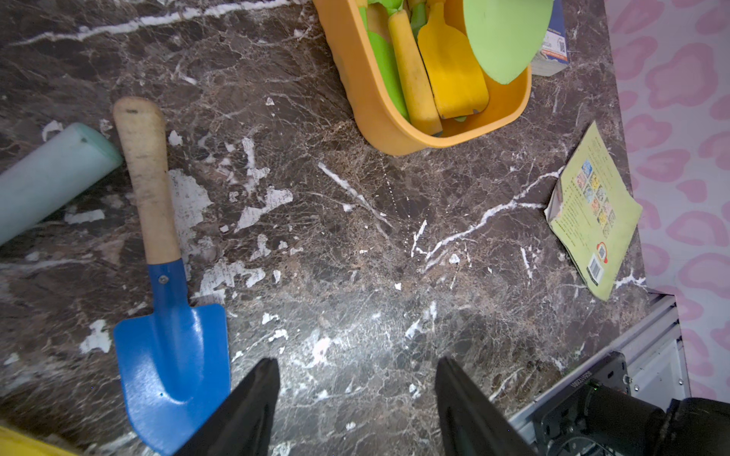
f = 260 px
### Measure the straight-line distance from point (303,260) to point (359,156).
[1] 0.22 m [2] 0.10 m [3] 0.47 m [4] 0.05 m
2

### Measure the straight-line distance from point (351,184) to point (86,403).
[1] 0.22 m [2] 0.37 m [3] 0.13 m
1

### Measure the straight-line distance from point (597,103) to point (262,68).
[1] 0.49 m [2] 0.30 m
1

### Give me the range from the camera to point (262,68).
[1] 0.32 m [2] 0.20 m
2

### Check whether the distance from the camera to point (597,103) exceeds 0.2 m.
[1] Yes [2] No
1

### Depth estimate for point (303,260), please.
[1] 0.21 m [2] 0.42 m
1

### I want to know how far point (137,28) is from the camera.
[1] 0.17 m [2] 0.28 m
1

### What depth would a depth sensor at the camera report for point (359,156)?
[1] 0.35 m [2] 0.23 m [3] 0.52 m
2

